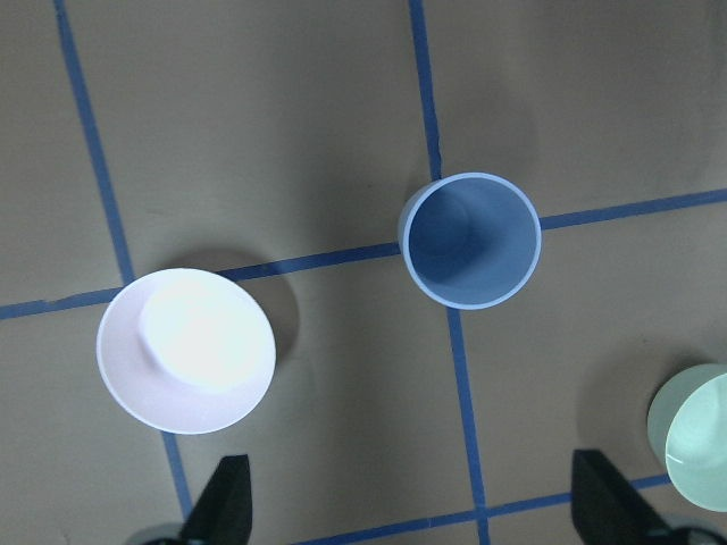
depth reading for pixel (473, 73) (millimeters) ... 380
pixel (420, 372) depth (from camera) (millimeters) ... 431
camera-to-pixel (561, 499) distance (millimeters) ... 467
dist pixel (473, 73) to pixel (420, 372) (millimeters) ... 233
